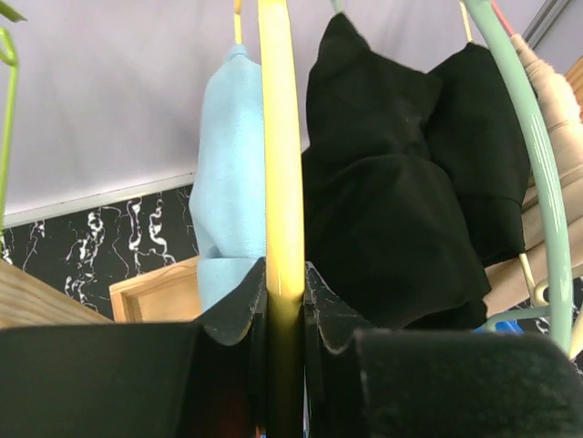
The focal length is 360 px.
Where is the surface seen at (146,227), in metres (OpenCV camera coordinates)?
(-0.271, 0.010, 0.655)

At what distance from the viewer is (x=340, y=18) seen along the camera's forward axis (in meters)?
0.330

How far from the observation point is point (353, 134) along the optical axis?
0.292 m

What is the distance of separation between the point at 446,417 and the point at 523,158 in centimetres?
33.0

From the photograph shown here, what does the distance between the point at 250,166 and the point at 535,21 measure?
74.7 centimetres

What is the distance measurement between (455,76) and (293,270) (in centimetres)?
30.0

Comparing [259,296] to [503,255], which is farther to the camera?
[503,255]

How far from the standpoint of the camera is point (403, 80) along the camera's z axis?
0.964 ft

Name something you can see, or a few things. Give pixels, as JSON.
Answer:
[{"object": "slim yellow plastic hanger", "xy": [281, 147]}, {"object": "pale mint-green hanger", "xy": [546, 172]}]

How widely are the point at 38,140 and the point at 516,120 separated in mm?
635

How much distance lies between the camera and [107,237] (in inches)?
25.26

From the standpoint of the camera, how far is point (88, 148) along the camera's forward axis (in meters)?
0.586

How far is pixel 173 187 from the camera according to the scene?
699 mm

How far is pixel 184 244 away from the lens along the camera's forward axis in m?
0.645

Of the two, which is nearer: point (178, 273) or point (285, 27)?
point (285, 27)

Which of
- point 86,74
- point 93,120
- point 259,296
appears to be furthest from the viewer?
point 93,120

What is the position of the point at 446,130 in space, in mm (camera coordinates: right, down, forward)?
(132, -79, 303)

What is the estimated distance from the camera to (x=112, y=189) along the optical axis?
26.90 inches
